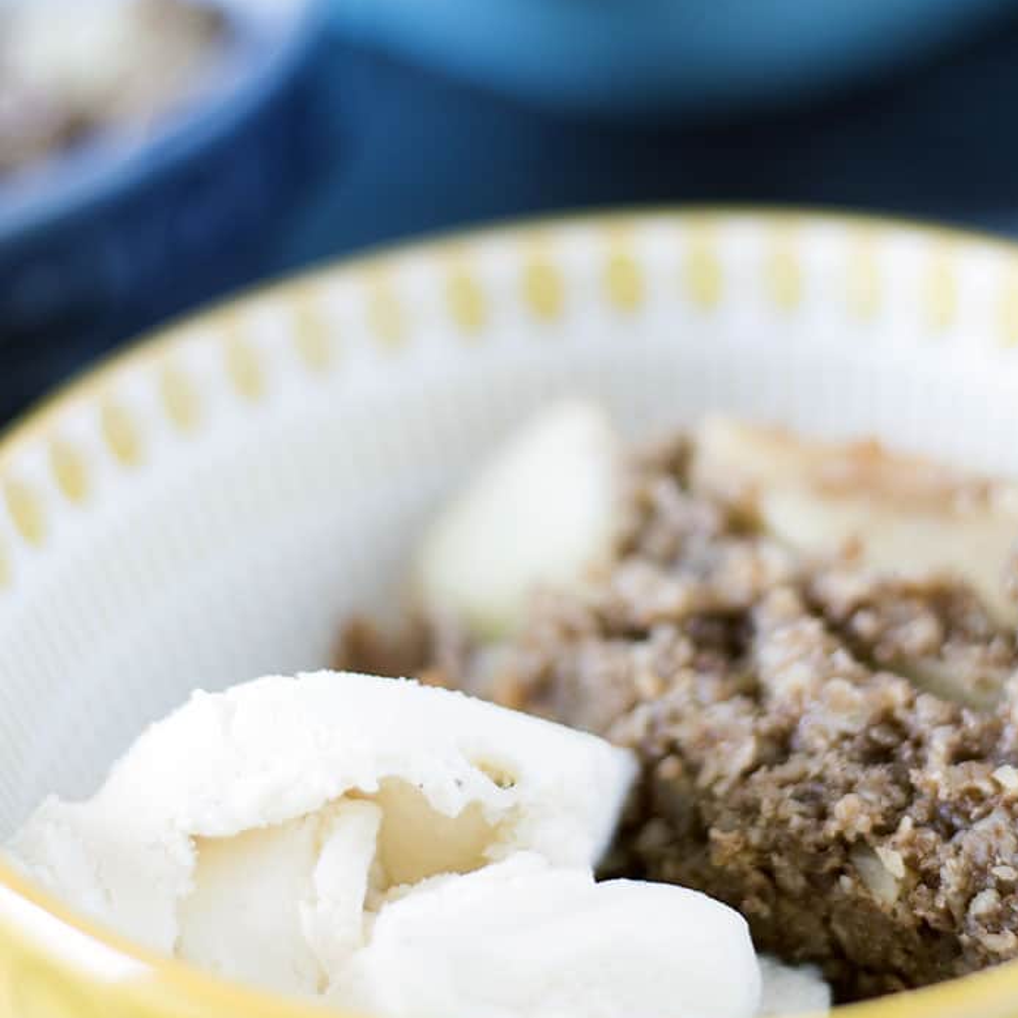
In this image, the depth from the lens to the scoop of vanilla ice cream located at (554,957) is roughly 313mm.
